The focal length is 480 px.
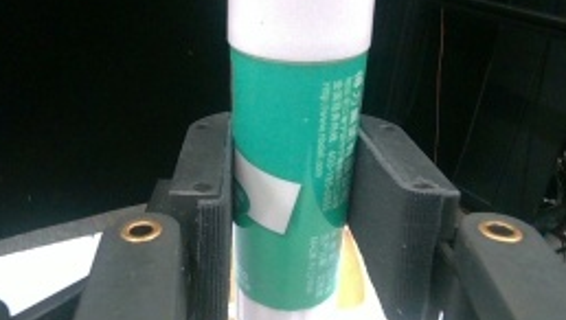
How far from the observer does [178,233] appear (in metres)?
0.068

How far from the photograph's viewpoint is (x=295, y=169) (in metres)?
0.085

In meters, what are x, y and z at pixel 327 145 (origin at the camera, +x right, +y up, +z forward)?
(0.008, 0.003, 0.084)

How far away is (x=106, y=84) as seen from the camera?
1.038 metres

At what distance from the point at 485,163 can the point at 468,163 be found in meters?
0.047

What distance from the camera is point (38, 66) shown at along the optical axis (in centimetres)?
93.4

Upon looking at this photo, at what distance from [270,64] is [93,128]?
3.582 feet

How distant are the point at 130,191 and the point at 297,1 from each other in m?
1.215

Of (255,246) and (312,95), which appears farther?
(255,246)

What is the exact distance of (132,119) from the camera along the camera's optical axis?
3.665ft

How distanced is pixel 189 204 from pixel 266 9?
3.1 centimetres

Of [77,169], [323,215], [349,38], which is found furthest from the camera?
[77,169]

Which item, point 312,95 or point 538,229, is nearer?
point 312,95

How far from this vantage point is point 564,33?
1.011m

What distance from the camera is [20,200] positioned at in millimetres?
1051

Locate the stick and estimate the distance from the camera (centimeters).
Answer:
(301, 123), 7.7 centimeters

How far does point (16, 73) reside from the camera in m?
0.915

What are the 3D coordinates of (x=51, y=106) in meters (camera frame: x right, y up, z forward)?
(-0.504, 0.116, 0.989)
